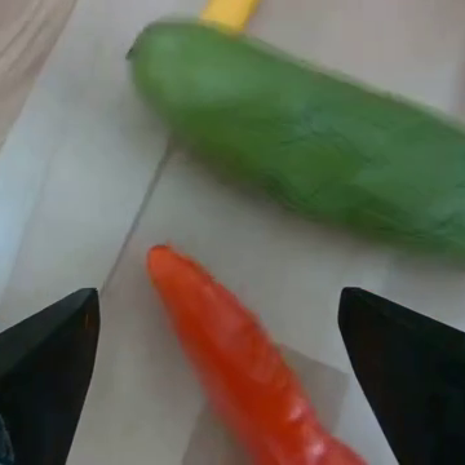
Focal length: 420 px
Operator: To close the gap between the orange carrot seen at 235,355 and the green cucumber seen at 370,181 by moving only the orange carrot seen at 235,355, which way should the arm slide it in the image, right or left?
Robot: right
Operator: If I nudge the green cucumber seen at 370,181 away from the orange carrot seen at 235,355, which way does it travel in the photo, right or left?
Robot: right
